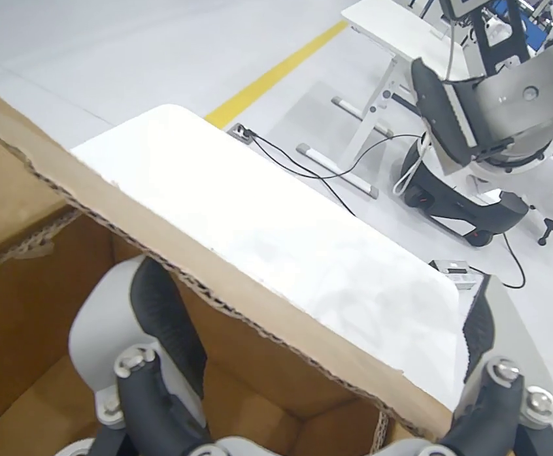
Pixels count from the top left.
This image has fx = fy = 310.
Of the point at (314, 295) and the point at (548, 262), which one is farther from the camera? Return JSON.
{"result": "point at (548, 262)"}
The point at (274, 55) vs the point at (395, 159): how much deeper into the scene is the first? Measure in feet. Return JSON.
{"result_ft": 1.3}
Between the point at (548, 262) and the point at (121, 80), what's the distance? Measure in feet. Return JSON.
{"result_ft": 9.1}
